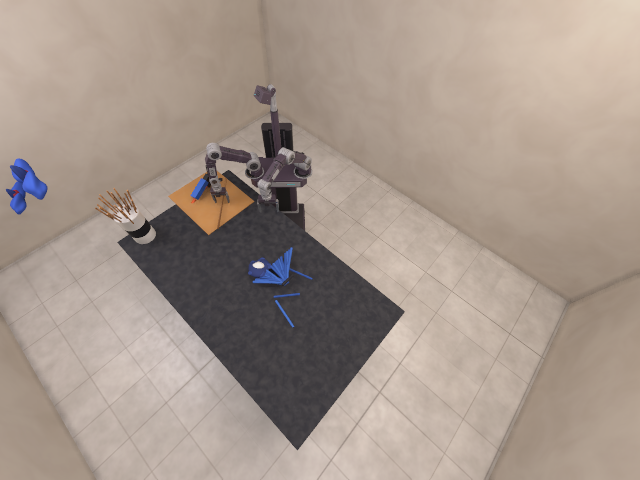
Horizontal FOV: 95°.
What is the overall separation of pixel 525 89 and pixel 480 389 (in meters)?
2.322

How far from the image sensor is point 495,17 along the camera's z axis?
1.904 metres

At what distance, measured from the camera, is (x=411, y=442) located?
2224 millimetres

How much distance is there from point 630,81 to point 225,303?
2.778m

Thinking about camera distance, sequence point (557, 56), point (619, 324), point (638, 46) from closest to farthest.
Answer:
point (638, 46) → point (557, 56) → point (619, 324)

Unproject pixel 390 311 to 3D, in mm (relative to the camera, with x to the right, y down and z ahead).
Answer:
(483, 490, 2007)

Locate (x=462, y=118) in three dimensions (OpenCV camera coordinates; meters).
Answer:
(1.195, -1.019, 2.459)

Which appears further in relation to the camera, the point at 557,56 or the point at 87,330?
the point at 87,330

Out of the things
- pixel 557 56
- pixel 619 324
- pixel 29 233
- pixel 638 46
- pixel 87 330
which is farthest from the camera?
pixel 29 233

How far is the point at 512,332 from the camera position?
2.692m

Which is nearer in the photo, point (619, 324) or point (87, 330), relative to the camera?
point (619, 324)

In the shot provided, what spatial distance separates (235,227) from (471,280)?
233.7cm

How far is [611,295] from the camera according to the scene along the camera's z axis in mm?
2376

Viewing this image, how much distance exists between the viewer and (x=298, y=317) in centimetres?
196.0

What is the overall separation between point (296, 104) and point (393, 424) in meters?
3.653

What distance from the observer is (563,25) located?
1.717 metres

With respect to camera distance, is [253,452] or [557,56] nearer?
[557,56]

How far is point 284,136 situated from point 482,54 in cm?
152.2

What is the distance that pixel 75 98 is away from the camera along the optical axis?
244.8 centimetres

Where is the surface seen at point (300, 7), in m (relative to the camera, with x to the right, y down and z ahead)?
(-0.190, -2.267, 2.858)

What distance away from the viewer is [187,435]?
219.1cm

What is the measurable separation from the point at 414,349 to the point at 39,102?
3.660 metres

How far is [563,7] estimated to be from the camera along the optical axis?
1.672 metres
